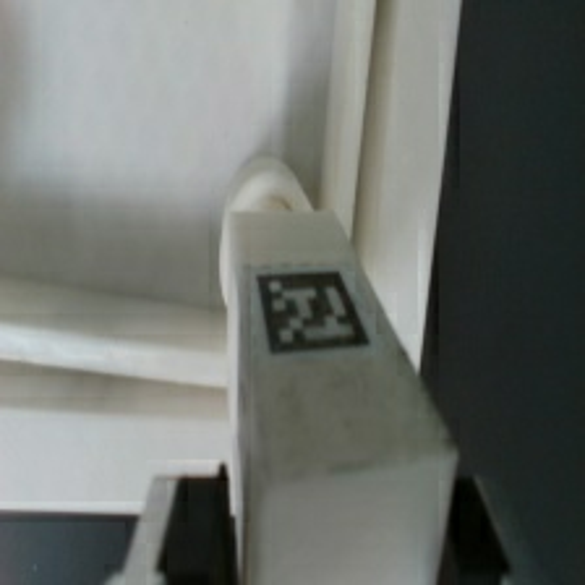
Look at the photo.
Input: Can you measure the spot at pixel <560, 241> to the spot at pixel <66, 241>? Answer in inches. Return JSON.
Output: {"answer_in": 7.7}
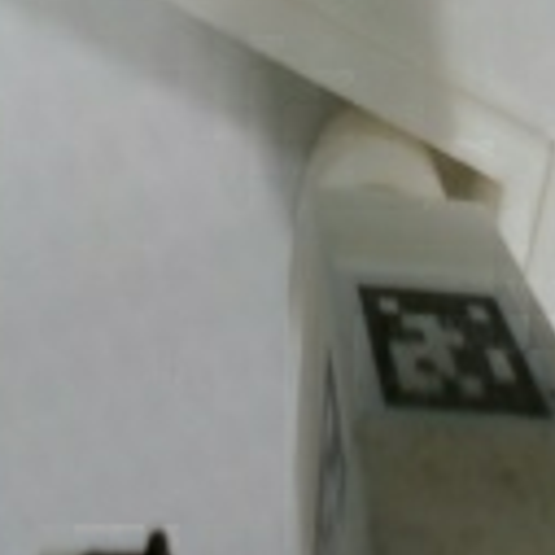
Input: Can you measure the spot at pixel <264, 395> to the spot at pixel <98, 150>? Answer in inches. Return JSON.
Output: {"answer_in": 1.9}
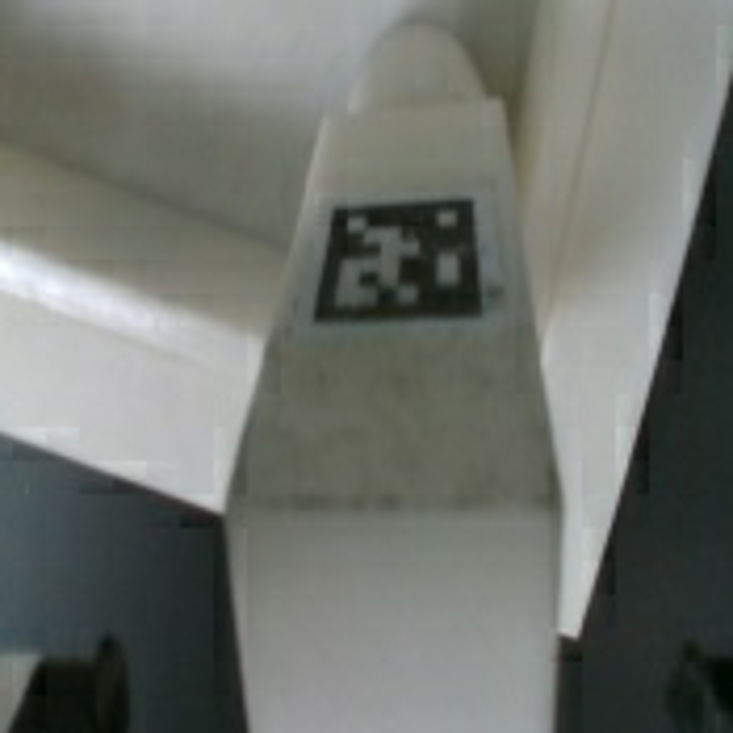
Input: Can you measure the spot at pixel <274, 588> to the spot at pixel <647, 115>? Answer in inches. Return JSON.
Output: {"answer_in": 3.3}
